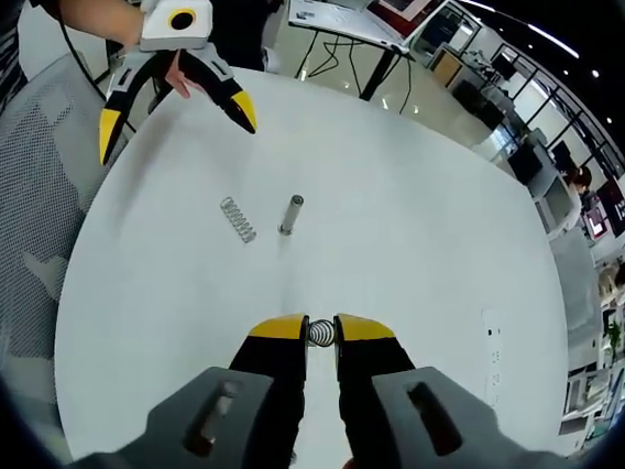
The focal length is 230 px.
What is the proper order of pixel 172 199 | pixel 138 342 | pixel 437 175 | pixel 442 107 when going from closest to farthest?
pixel 138 342
pixel 172 199
pixel 437 175
pixel 442 107

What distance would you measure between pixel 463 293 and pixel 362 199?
217 mm

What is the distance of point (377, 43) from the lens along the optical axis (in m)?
0.351

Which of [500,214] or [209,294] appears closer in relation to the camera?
[209,294]

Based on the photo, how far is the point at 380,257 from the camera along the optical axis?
28.0 cm

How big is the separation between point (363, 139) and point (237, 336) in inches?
14.88

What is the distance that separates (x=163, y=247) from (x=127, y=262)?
0.148 ft

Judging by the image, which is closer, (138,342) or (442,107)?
(138,342)

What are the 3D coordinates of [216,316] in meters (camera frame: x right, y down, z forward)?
(-0.087, 0.075, 0.189)

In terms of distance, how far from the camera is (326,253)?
0.848 ft

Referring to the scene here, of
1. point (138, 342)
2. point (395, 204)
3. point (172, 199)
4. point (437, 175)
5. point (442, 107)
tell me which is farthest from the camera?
point (442, 107)

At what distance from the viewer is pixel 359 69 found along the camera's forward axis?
2.056m

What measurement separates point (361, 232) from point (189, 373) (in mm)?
248

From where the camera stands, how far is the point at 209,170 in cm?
26.2

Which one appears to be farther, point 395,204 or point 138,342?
point 395,204

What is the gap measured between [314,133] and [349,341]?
0.343 metres

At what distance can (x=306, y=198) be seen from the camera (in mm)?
288

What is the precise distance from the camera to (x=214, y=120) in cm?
30.7

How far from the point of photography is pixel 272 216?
260 millimetres

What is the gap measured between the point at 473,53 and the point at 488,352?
210.37 inches

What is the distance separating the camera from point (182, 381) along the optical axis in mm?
149

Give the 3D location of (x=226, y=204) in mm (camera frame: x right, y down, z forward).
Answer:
(-97, -33, 248)

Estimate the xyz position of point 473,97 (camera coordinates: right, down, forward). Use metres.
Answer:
(2.928, -2.434, 2.915)
